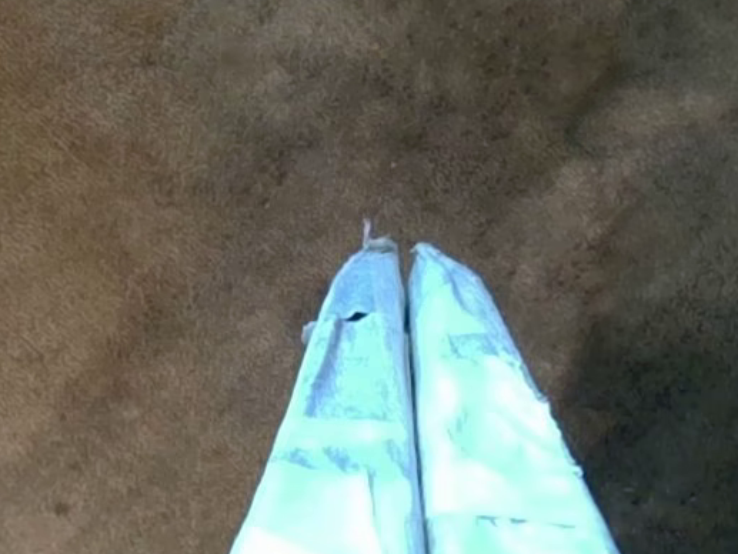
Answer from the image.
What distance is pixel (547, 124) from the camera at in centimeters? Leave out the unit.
49.2

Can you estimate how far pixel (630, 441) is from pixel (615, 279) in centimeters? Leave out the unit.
9.3

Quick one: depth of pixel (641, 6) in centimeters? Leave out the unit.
48.5

